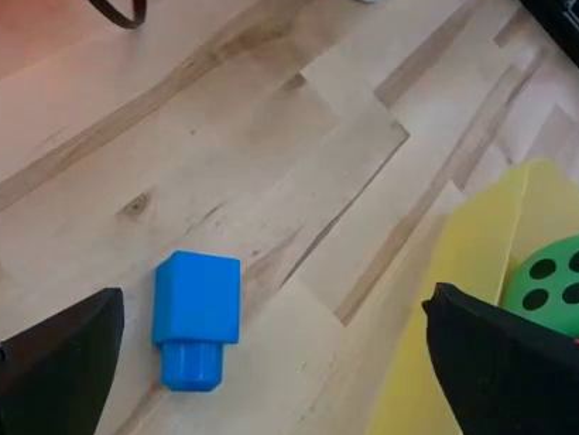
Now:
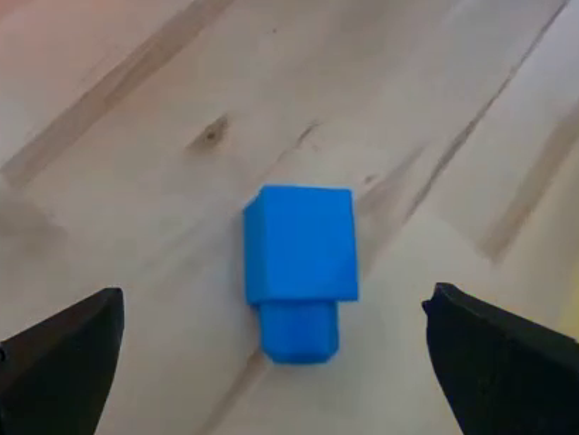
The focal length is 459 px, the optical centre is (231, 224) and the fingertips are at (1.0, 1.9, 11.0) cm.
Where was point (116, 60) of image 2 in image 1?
[65, 137]
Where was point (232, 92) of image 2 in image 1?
[155, 174]
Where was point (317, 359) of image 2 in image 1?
[205, 387]
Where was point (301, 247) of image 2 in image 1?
[199, 299]
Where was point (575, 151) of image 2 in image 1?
[406, 246]
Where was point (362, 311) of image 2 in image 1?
[240, 354]
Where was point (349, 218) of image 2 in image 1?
[237, 281]
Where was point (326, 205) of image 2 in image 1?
[221, 270]
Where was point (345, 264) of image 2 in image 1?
[231, 316]
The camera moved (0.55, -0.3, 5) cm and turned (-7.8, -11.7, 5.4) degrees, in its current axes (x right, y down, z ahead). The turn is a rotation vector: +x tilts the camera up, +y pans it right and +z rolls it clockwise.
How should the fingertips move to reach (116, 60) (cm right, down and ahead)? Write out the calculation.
Same point in image 1: (65, 137)
Lens distortion: small
Corrected for the turn = (65, 137) rotated by (7.8, 11.7, -5.4) degrees = (151, 88)
Shift in x = 151 − 116 = 35 px
Pixels from centre = 151 − 231 = -80 px
Depth = (focal length × move right − pixels from centre × move ahead) / shift = (459 × 0.55 − (-80) × 5) / 35 = (252.45 − (-400)) / 35 = 652.45 / 35 = 18.6 cm
Right of the camera = (x − centre x) × depth / focal length = (116 − 231) × 18.6 / 459 = -4.7 cm
Down from the camera = (y − centre y) × depth / focal length = (60 − 224) × 18.6 / 459 = -6.6 cm
Offset = (right, down, depth) − fingertips = (-4.7, -6.6, 18.6) − (1.0, 1.9, 11.0) = (-5.7, -8.5, 7.6) cm
Between the fingers? no
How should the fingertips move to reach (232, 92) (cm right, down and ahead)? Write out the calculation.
Same point in image 1: (155, 174)
Lens distortion: small
Corrected for the turn = (155, 174) rotated by (7.8, 11.7, -5.4) degrees = (241, 114)
Shift in y = 114 − 92 = 22 px
Pixels from centre = 114 − 224 = -110 px
Depth = (focal length × move down − pixels from centre × move ahead) / shift = (459 × (-0.3) − (-110) × 5) / 22 = (-137.7 − (-550)) / 22 = 412.3 / 22 = 18.7 cm
Right of the camera = (x − centre x) × depth / focal length = (232 − 231) × 18.7 / 459 = 0.0 cm
Down from the camera = (y − centre y) × depth / focal length = (92 − 224) × 18.7 / 459 = -5.4 cm
Offset = (right, down, depth) − fingertips = (0.0, -5.4, 18.7) − (1.0, 1.9, 11.0) = (-1.0, -7.3, 7.7) cm
Between the fingers? no
